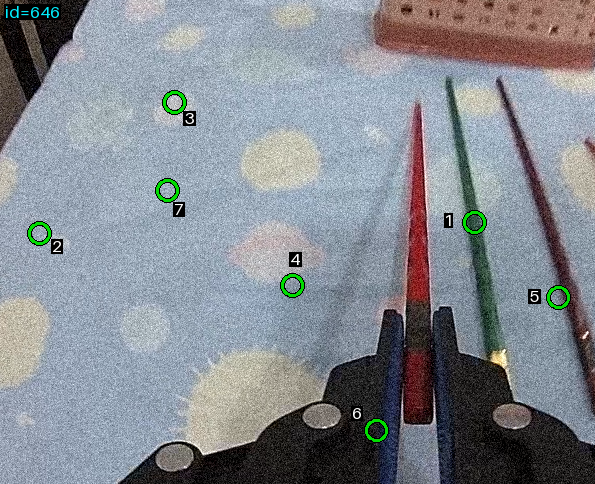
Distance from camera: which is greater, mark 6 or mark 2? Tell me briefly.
Mark 2, by depth.
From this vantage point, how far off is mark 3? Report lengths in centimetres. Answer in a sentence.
Mark 3 sits about 30.8 cm away.
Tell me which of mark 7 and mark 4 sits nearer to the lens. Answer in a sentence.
Mark 4 is nearer the lens.
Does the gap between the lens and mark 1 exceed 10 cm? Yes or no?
Yes.
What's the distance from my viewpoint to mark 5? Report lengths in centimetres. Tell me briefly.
21.2 cm.
